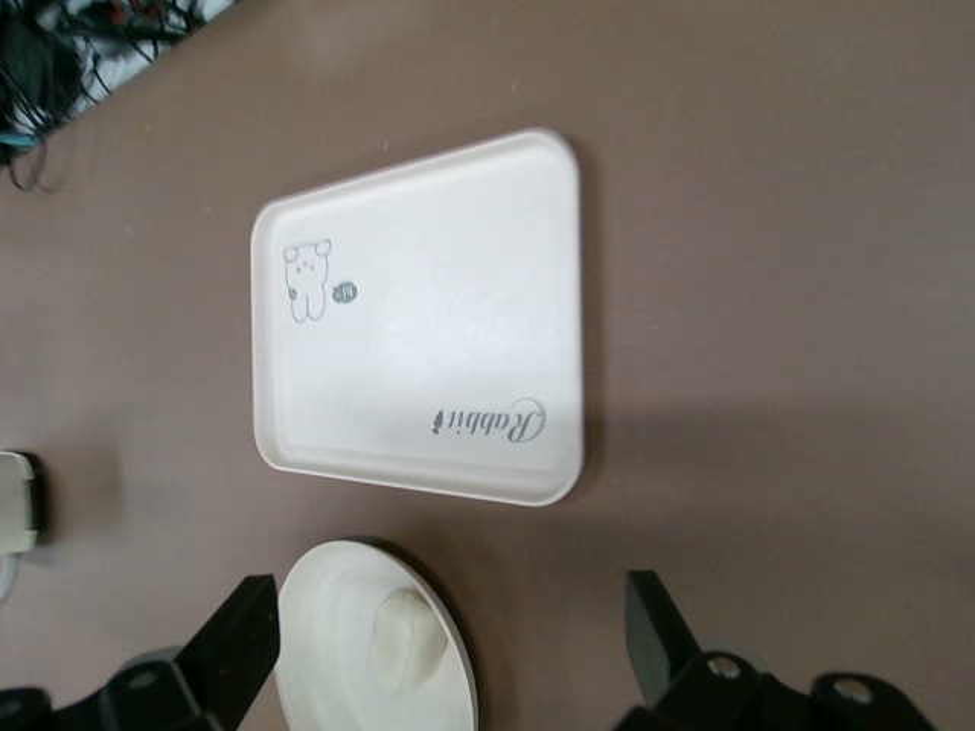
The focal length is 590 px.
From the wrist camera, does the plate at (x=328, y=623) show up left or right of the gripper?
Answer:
left
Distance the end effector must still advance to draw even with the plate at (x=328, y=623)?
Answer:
26.5 centimetres
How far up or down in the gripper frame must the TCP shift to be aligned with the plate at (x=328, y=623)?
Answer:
16.6 centimetres down
